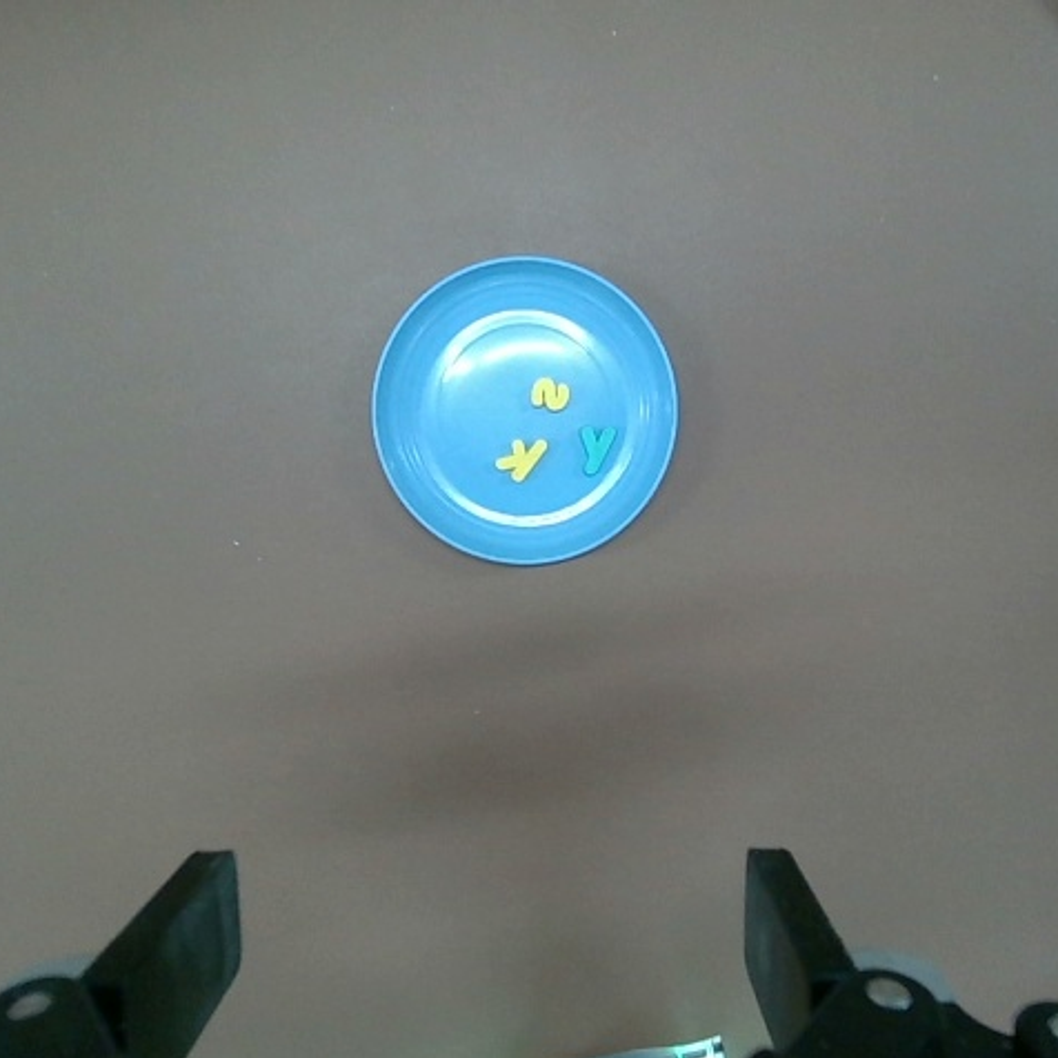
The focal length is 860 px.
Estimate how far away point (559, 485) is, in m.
0.582
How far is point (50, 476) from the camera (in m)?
0.572
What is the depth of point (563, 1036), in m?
0.650
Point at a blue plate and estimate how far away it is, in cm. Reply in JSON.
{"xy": [525, 383], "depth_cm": 57.2}
